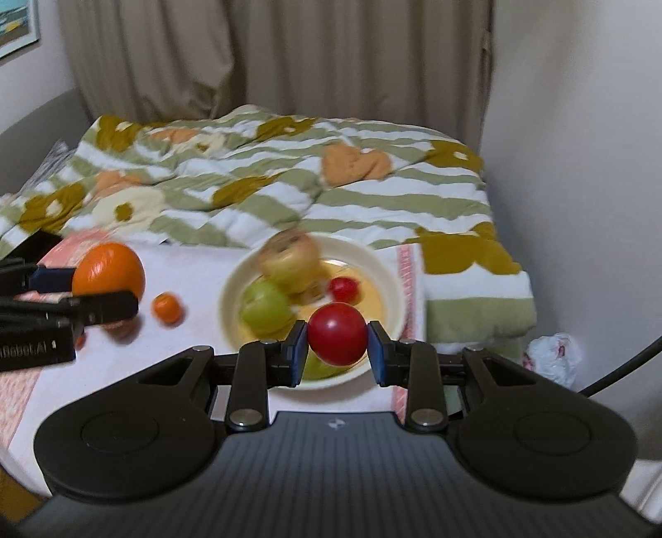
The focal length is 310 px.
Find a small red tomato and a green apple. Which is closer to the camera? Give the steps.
Small red tomato: pixel (344, 289), depth ≈ 33.6 cm
Green apple: pixel (265, 308), depth ≈ 28.8 cm
Depths: 28.8 < 33.6
Closer to the camera: green apple
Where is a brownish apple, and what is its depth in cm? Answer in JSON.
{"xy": [292, 261], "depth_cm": 31.6}
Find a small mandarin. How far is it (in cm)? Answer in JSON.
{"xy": [168, 307], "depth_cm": 31.6}
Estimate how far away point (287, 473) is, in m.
0.042
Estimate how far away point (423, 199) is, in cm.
79.4
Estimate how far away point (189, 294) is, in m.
0.361
